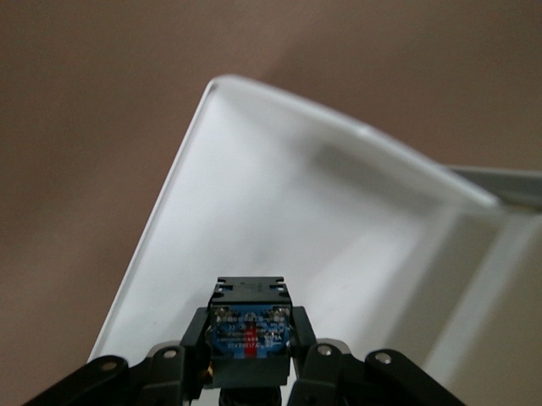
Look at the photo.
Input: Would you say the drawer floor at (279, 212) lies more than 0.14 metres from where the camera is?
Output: yes
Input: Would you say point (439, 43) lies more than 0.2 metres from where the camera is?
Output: yes
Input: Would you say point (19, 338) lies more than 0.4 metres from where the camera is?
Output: no
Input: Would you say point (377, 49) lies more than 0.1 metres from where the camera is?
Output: yes
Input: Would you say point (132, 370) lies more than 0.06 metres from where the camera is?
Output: yes
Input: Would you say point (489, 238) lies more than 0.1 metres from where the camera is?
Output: yes
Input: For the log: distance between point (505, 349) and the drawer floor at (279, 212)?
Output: My estimate is 0.164 metres.
